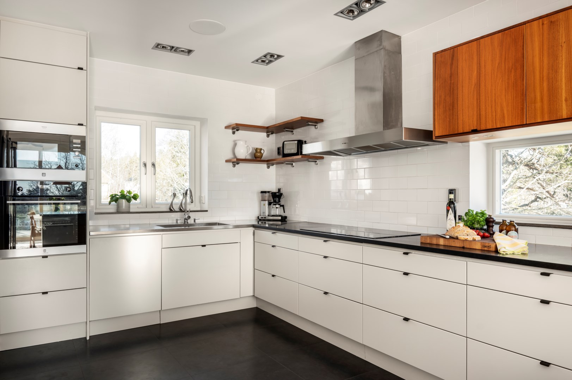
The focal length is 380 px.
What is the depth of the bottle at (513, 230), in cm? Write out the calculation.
Endpoints: (512, 220), (513, 238)
Actual size: about 11.4 cm
Size in the image = sqrt((513 - 512)^2 + (238 - 220)^2) = 18 px
Distance from the camera = focal length * actual size / size in the image = 380 * 11.4 / 18 = 240.7 cm
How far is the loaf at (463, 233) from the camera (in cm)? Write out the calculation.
Endpoints: (447, 230), (480, 238)
Actual size: about 21.8 cm
Size in the image = sqrt((480 - 447)^2 + (238 - 230)^2) = 34 px
Distance from the camera = focal length * actual size / size in the image = 380 * 21.8 / 34 = 243.6 cm
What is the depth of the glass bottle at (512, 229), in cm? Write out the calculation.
Endpoints: (512, 220), (512, 238)
Actual size: about 11.3 cm
Size in the image = 238 - 220 = 18 px
Distance from the camera = focal length * actual size / size in the image = 380 * 11.3 / 18 = 238.6 cm
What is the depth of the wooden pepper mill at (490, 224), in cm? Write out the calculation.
Endpoints: (491, 215), (490, 236)
Actual size: about 13.2 cm
Size in the image = sqrt((491 - 490)^2 + (236 - 215)^2) = 21 px
Distance from the camera = focal length * actual size / size in the image = 380 * 13.2 / 21 = 238.9 cm
